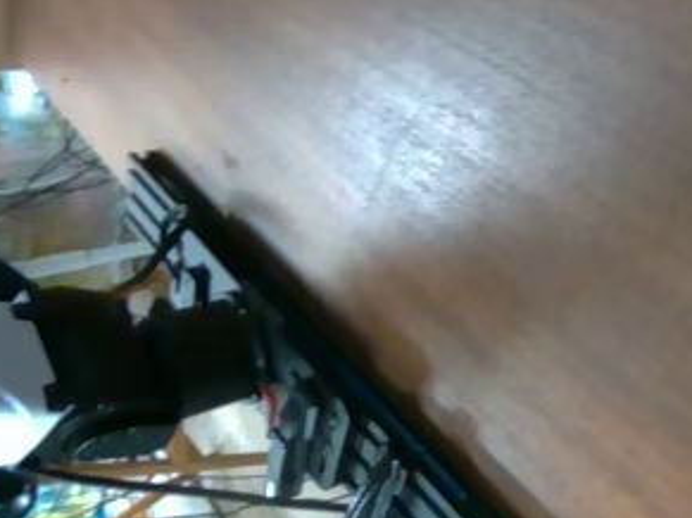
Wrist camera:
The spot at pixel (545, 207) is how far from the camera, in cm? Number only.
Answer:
30.8
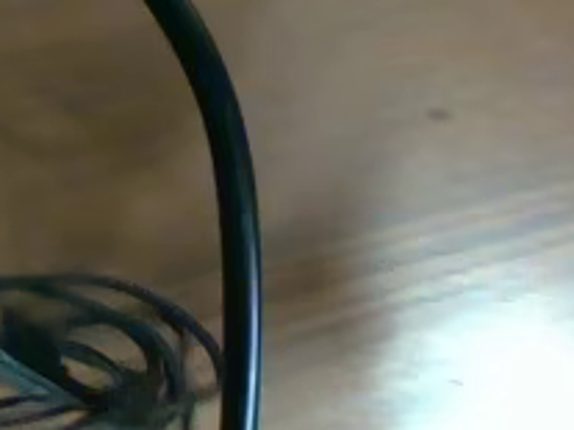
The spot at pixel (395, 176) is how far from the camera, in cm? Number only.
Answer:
38.1
